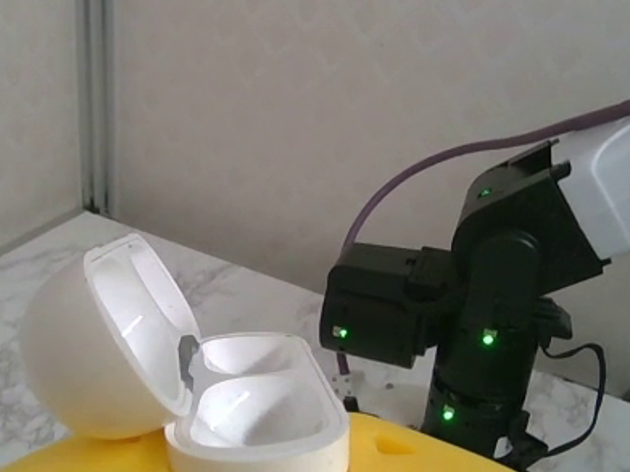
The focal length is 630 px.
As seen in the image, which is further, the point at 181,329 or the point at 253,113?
the point at 253,113

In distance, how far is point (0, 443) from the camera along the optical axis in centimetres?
47.3

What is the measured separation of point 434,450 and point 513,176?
0.292 metres

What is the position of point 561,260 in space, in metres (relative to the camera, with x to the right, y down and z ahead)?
(0.123, 0.012, 0.326)

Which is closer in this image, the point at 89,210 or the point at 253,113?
the point at 253,113

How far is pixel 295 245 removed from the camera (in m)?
0.815

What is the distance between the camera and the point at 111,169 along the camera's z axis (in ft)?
2.878

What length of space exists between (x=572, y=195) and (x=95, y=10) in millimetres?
658

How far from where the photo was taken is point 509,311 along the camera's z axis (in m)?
0.336

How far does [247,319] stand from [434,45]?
346 mm

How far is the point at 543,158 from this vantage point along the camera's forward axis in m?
0.345

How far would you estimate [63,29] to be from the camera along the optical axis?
755 millimetres

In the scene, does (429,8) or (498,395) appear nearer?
(498,395)

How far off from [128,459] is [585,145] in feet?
0.998

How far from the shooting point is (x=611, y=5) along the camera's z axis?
0.595m

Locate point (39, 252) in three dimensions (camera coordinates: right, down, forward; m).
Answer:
(-0.332, 0.019, 0.728)

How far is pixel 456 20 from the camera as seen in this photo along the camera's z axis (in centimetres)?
64.7
